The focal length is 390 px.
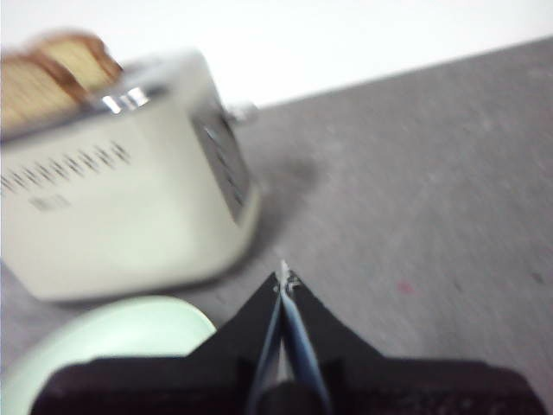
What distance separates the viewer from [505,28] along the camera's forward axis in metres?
0.637

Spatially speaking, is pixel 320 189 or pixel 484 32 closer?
pixel 320 189

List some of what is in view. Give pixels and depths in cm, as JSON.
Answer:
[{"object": "toaster", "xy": [113, 199], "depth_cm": 30.9}, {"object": "bread", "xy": [79, 56], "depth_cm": 35.3}, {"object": "table", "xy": [432, 199], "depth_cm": 37.9}]

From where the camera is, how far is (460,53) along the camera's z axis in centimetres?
67.0

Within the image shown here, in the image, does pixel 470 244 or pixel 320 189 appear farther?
pixel 320 189

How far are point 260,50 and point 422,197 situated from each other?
468 millimetres

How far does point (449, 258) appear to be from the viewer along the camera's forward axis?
309 millimetres

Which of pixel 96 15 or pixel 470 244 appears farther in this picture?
pixel 96 15

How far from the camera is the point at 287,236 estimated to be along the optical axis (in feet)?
1.307

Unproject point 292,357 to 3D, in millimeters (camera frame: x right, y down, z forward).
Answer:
(2, 40, 104)

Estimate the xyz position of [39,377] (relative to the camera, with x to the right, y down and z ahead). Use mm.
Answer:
(-197, 138, 315)

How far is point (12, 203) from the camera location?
32.3cm

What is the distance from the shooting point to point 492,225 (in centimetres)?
32.7

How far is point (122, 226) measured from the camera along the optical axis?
324mm

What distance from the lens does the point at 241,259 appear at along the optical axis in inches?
15.25

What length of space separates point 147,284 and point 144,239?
5.3cm

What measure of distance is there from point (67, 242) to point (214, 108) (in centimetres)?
17.3

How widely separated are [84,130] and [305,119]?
44.0 centimetres
